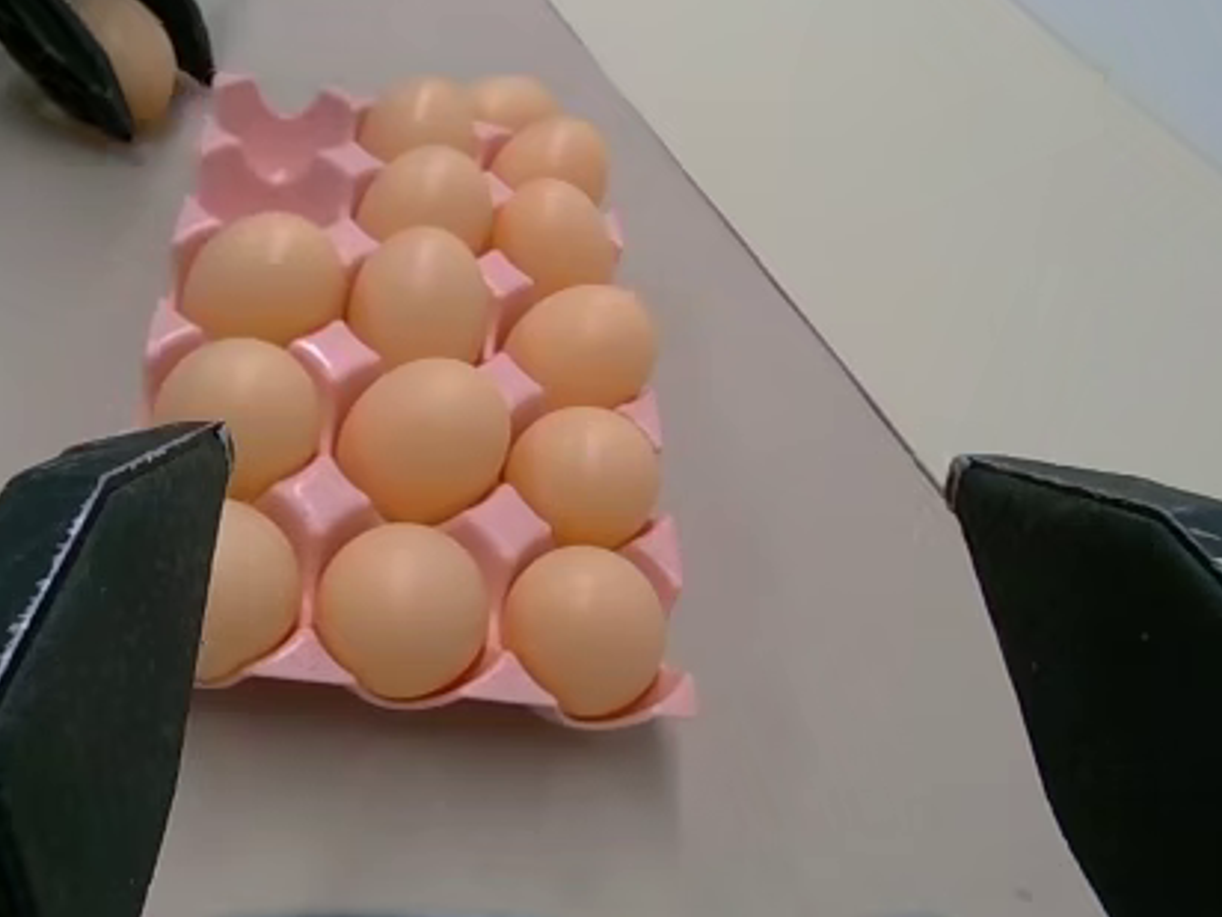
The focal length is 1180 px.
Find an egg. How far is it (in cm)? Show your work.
Position in the image: (398, 597)
Endpoints: (345, 669), (465, 549)
Apparent size = √((465 − 345)² + (669 − 549)²) = 170 px
Real size ≈ 3.7 cm
Depth = focal length × real size / apparent size = 1180 × 3.7 / 170 = 25.7 cm
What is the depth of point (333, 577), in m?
0.258
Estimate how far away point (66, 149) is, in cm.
38.8
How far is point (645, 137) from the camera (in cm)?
49.9
